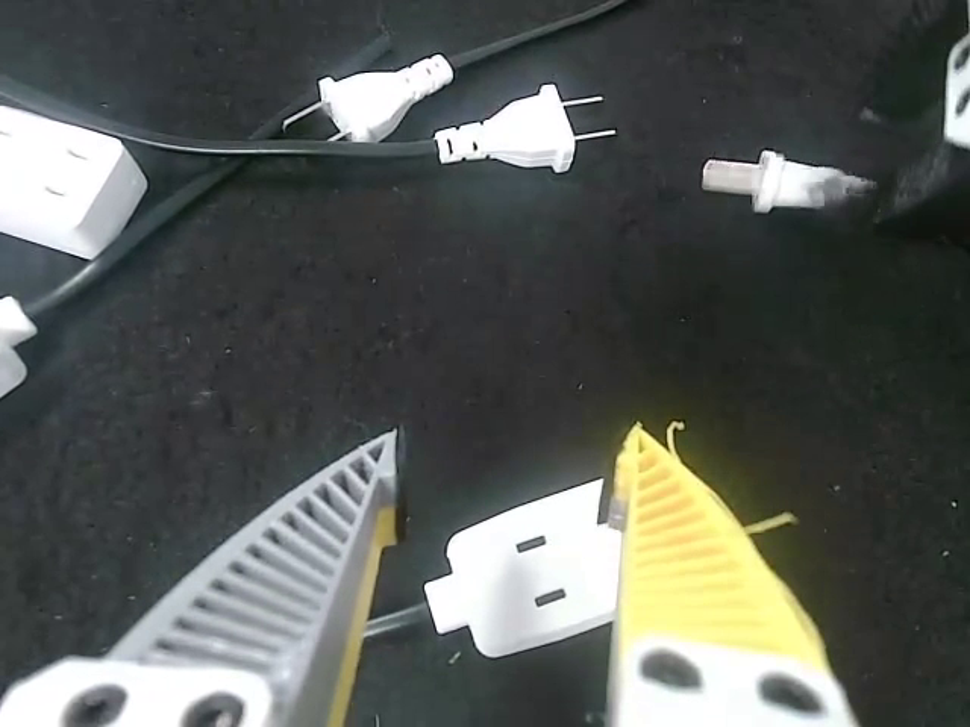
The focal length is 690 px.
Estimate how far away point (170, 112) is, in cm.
20.5
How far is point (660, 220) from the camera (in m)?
0.201
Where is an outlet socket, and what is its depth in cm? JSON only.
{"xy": [523, 582], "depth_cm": 14.7}
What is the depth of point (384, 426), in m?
0.175
